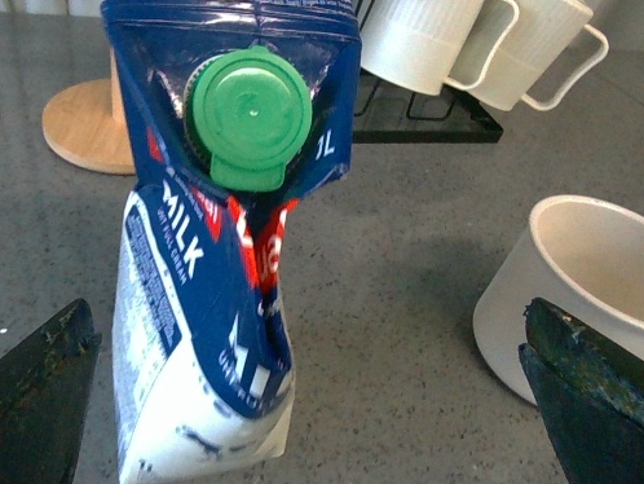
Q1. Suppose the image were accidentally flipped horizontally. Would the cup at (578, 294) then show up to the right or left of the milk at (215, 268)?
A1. left

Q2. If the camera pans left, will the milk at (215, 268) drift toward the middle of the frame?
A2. yes

